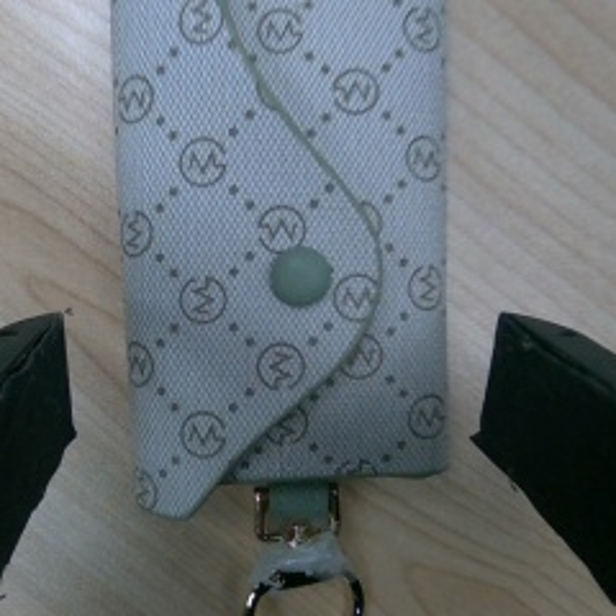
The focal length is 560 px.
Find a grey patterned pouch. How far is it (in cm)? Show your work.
Location: (304, 234)
Edge pixels: (125, 259), (441, 257)
Size in the image = √((441 − 125)² + (259 − 257)²) = 316 px
Actual size ≈ 6.0 cm
Distance from the camera = focal length × actual size / size in the image = 560 × 6.0 / 316 = 10.6 cm
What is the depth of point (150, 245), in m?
0.102
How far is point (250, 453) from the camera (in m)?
0.107
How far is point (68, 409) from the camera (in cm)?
9.5
